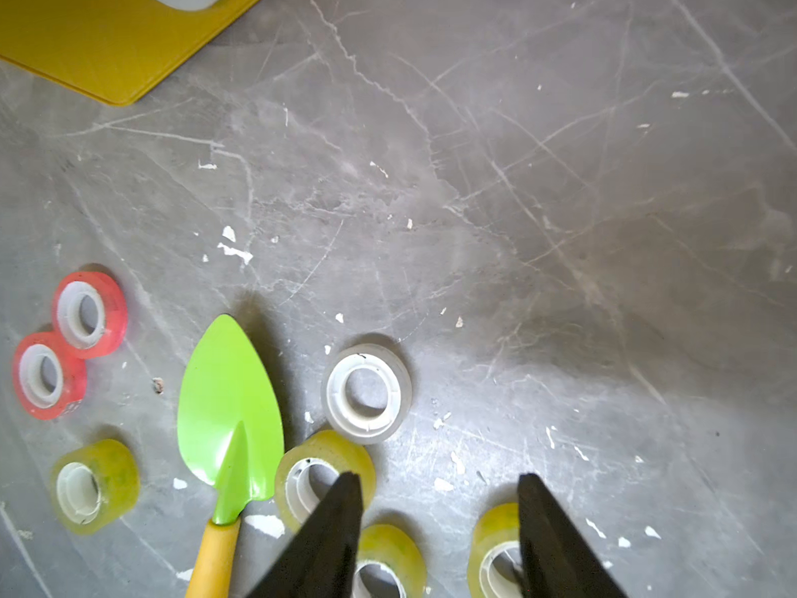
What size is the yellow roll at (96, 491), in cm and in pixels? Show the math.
Actual size ≈ 4.6 cm
Edges: (80, 448), (108, 522)
Size in the image = √((108 - 80)² + (522 - 448)²) = 79 px
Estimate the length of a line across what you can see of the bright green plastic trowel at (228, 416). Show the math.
Actual size ≈ 12.3 cm
Edges: (223, 315), (236, 540)
Size in the image = √((236 - 223)² + (540 - 315)²) = 225 px
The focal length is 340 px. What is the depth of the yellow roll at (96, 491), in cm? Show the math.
Distance = focal length × actual size / size in the image = 340 × 4.6 / 79 = 19.8 cm
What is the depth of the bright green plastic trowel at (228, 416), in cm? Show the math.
Distance = focal length × actual size / size in the image = 340 × 12.3 / 225 = 18.6 cm
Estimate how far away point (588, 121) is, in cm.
15.3
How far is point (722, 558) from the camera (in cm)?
14.9
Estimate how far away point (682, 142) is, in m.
0.145
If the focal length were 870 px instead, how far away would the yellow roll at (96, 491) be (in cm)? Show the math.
Distance = focal length × actual size / size in the image = 870 × 4.6 / 79 = 50.7 cm
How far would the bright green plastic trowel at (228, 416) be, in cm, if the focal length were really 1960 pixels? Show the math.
Distance = focal length × actual size / size in the image = 1960 × 12.3 / 225 = 107.1 cm
